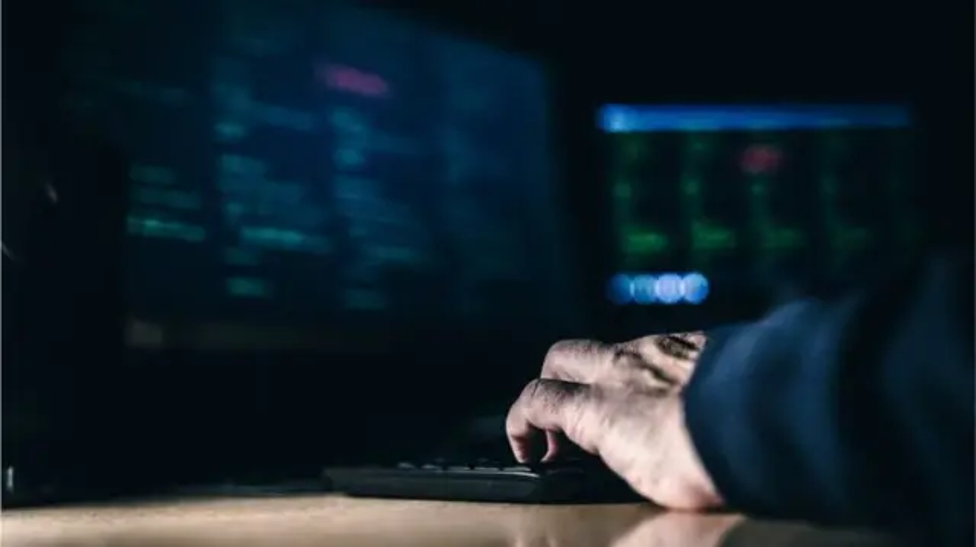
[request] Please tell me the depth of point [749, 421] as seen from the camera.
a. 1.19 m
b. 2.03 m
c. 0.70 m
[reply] a. 1.19 m
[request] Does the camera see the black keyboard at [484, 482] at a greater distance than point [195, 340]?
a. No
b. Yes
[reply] a. No
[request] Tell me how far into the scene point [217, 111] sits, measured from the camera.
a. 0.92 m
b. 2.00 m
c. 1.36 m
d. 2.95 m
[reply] b. 2.00 m
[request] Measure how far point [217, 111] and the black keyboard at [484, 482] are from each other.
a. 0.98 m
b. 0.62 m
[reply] b. 0.62 m
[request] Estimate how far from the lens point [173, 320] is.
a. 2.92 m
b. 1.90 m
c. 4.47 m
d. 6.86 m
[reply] b. 1.90 m
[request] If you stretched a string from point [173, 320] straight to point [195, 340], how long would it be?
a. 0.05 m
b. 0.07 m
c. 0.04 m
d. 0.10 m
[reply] c. 0.04 m
